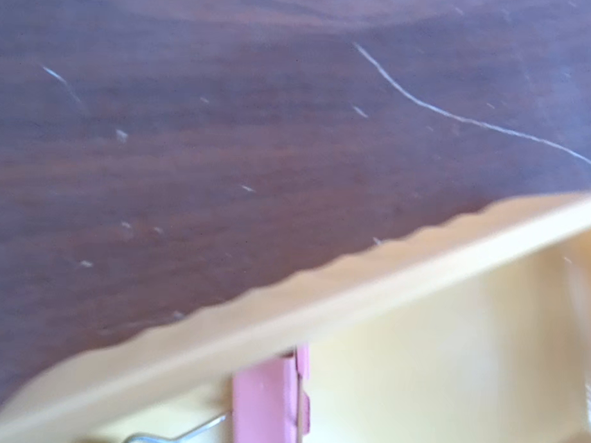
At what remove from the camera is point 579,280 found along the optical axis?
18.3 cm

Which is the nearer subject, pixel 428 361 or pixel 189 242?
pixel 189 242

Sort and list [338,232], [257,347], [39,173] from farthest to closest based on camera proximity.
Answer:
[338,232]
[39,173]
[257,347]

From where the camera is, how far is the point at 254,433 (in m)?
0.123

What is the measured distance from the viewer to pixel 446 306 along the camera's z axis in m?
0.163

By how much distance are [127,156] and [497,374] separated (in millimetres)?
158

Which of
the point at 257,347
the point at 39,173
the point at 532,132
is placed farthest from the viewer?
the point at 532,132

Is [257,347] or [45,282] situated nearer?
[257,347]

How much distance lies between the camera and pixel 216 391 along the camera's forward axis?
0.448 feet

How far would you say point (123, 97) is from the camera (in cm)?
12.2

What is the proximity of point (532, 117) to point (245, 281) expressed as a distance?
128 mm

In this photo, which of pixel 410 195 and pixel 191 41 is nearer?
pixel 191 41

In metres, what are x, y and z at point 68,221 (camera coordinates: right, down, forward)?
(-0.064, 0.000, 0.121)

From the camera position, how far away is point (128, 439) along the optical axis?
0.426ft

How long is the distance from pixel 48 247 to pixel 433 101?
0.435ft

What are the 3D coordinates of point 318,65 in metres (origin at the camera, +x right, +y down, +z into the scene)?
(0.007, -0.047, 0.140)

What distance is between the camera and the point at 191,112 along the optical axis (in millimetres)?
128

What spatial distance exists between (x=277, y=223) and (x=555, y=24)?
0.445 feet

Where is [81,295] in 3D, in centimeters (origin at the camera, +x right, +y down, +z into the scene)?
(-6.1, 2.0, 12.4)

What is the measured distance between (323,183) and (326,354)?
0.054 meters

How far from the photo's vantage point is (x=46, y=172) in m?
0.117

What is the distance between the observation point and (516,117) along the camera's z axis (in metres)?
0.169

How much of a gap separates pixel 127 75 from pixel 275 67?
0.145 feet
